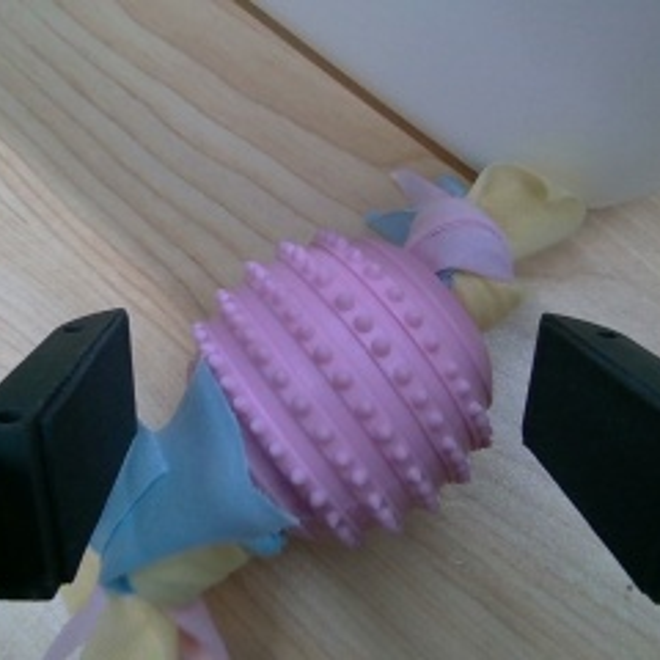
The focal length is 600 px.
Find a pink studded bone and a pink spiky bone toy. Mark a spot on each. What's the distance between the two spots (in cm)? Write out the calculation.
Pink studded bone: at (342, 345), depth ≈ 9.2 cm
Pink spiky bone toy: at (317, 438), depth ≈ 8.9 cm
Difference across the image ≈ 1.4 cm
Depth difference = 9.2 - 8.9 = 0.3 cm
Total distance = √(difference across the image² + depth difference²) = √(1.4² + 0.3²) = 1.4 cm
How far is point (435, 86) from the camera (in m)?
0.13
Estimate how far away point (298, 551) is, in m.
0.14
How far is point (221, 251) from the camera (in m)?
0.16
